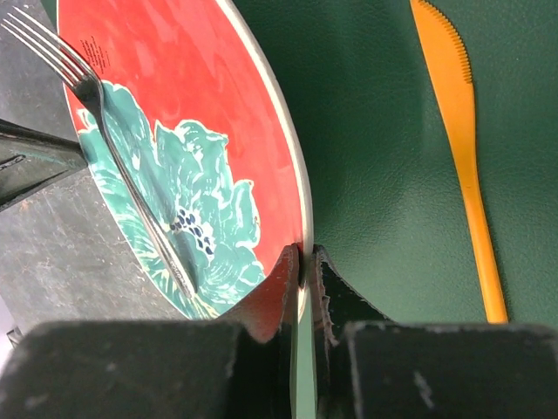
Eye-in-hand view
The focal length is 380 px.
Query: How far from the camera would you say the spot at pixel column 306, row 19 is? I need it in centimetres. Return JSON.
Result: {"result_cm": 16.6}
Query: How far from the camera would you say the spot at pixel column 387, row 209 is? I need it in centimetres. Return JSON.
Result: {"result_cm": 18.1}
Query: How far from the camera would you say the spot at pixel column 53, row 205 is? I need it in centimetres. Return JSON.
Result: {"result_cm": 39.9}
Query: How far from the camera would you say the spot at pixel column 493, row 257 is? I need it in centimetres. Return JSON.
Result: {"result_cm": 15.8}
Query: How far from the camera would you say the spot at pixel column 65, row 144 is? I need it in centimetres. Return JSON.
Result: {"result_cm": 27.6}
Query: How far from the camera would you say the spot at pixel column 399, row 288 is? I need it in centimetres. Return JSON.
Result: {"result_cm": 19.7}
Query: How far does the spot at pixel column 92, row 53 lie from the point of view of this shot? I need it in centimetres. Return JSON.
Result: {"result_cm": 22.2}
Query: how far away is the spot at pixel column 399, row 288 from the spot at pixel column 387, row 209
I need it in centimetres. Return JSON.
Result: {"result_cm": 4.7}
